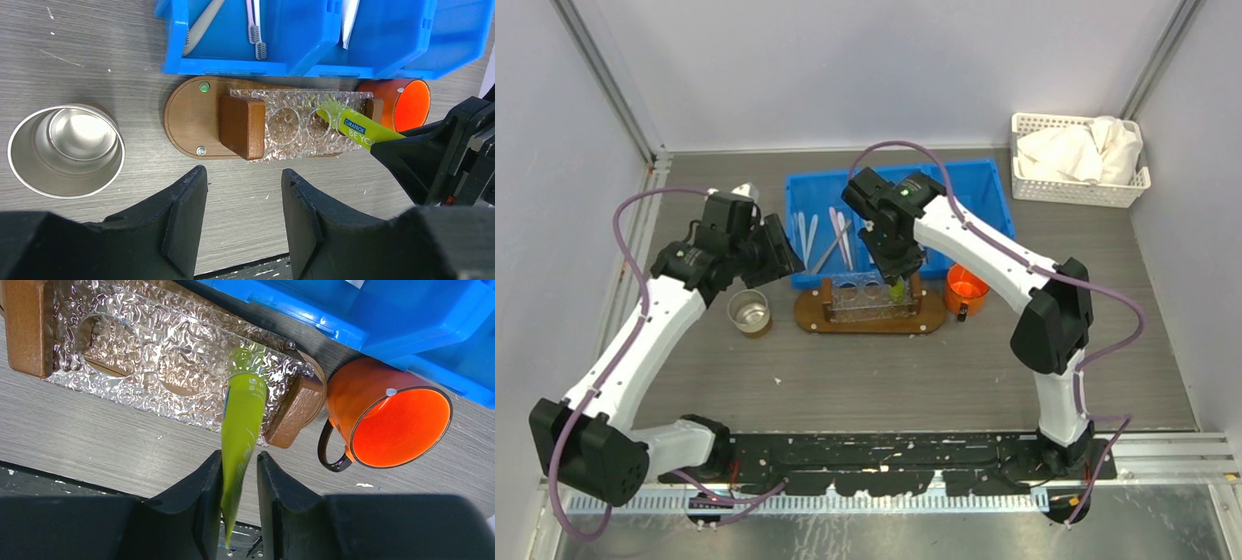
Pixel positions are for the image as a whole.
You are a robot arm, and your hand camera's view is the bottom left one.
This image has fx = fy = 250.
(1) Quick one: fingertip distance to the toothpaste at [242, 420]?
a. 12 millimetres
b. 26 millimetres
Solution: b. 26 millimetres
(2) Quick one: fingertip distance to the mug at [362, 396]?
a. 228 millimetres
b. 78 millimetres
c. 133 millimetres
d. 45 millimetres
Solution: c. 133 millimetres
